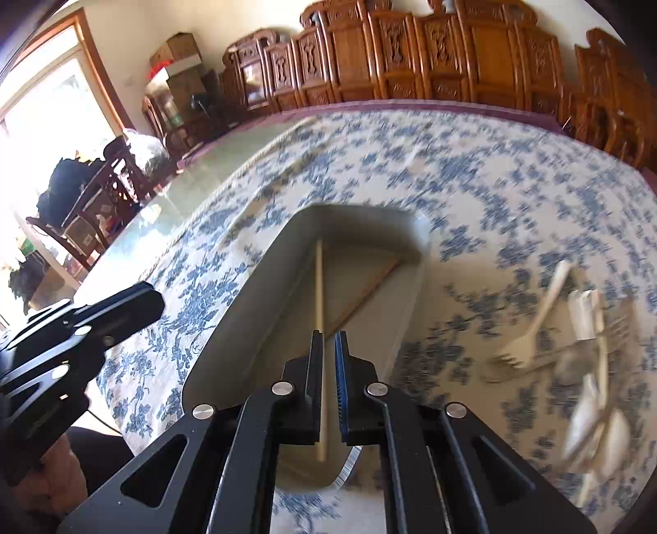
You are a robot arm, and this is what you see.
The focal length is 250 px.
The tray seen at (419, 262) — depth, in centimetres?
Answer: The depth is 21.7 cm.
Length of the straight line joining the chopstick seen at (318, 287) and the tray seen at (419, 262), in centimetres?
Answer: Straight line: 9.5 cm.
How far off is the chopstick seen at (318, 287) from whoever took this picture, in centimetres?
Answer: Looks like 23.3 cm.
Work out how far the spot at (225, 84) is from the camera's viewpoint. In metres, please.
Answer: It's roughly 1.352 m from the lens.
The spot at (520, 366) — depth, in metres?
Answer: Maybe 0.138 m.
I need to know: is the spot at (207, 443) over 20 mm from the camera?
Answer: yes
